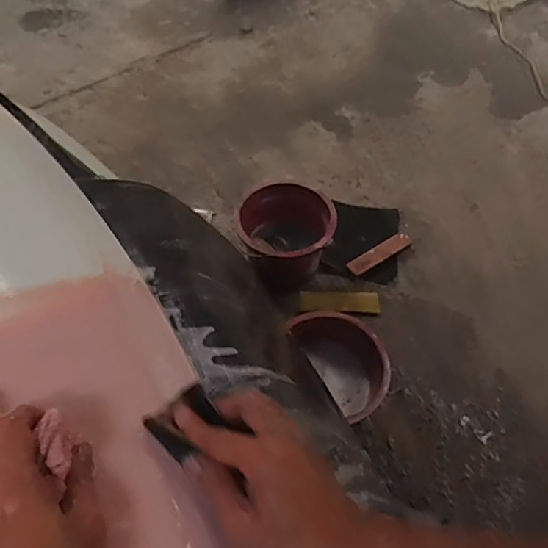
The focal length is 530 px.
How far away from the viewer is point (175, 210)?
67.6cm

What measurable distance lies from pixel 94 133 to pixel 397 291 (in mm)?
1393

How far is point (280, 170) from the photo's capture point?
1906 mm

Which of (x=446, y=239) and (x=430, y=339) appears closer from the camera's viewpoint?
(x=430, y=339)

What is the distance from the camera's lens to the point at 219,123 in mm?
2173

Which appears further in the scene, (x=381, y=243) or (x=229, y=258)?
(x=381, y=243)

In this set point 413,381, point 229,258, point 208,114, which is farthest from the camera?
point 208,114

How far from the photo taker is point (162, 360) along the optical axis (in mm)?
434

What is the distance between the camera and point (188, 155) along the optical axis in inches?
80.49

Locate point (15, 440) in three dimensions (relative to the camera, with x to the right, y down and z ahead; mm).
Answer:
(-144, 93, 294)

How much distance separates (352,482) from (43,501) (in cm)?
31.3

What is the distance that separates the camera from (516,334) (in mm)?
1591

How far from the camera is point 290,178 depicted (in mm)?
1903

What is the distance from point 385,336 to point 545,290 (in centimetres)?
54.6

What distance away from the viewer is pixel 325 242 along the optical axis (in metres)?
1.421

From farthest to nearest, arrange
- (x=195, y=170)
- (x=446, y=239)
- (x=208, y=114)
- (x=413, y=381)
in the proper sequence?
(x=208, y=114)
(x=195, y=170)
(x=446, y=239)
(x=413, y=381)

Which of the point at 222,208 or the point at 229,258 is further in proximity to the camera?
the point at 222,208

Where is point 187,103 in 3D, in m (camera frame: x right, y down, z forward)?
(-0.367, -0.724, 2.244)

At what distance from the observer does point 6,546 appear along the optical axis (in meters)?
0.260

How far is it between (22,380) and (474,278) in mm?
1522

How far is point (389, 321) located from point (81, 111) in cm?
156.9

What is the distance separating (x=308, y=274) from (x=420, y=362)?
16.11 inches

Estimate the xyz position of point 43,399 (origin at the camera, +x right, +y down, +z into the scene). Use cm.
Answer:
(-16.3, 8.9, 37.4)
